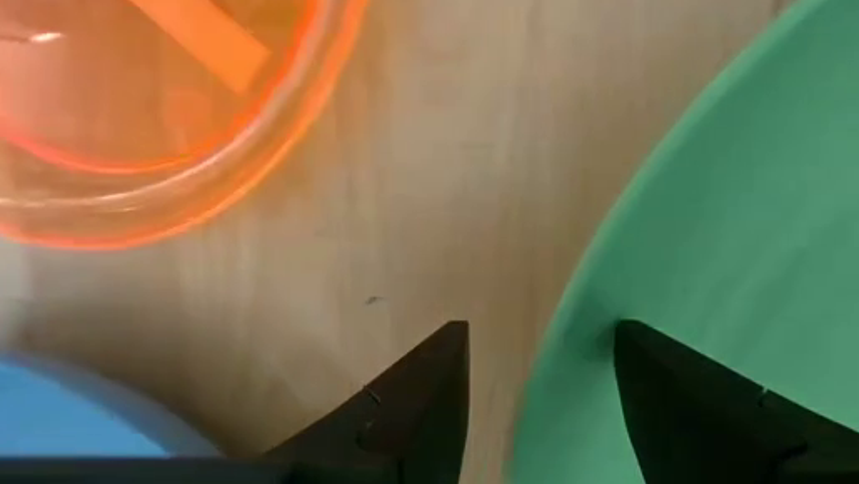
Query: How far sideways, vertically and forward or back is the light green plate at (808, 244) from the tool tip?
Result: The move is 5.5 cm right, 2.0 cm up and 0.9 cm forward.
